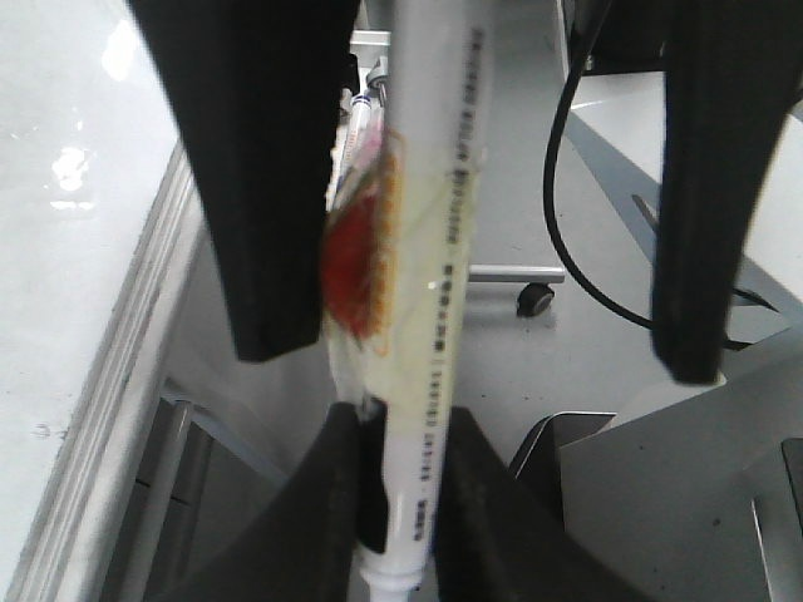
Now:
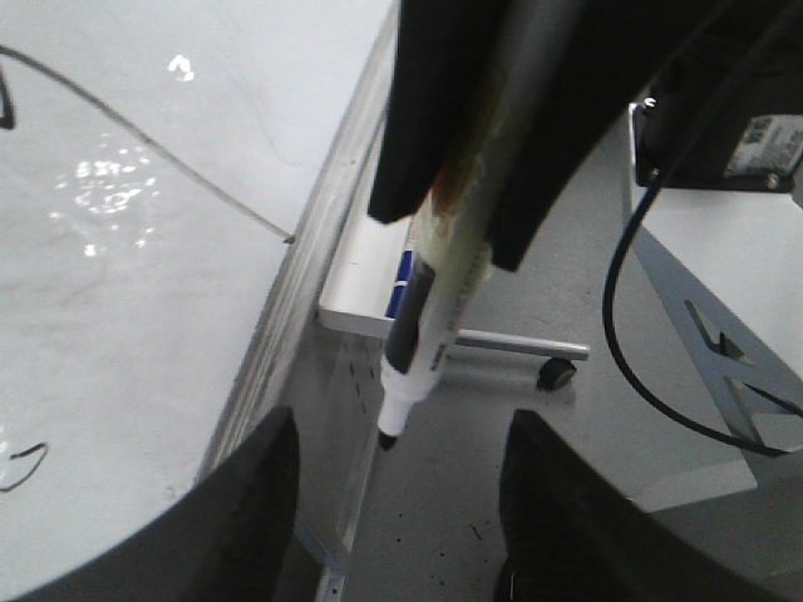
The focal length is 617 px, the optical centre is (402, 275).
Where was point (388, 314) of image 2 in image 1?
hidden
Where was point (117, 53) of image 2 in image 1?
out of view
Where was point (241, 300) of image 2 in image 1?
[114, 223]
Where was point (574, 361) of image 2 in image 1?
[551, 285]
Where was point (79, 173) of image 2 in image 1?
out of view
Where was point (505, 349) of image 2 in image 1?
[482, 280]
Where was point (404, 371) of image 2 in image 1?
moved
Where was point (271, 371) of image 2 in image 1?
[156, 297]
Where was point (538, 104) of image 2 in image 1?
moved
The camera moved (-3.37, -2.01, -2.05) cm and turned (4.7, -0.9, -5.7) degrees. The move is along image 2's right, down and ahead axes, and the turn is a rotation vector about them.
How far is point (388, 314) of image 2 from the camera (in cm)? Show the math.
Match in image 1: hidden, so can't triangulate
Estimated depth ≈ 44.5 cm
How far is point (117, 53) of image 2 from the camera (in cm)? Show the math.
Match in image 1: out of view, so can't triangulate
Estimated depth ≈ 23.9 cm
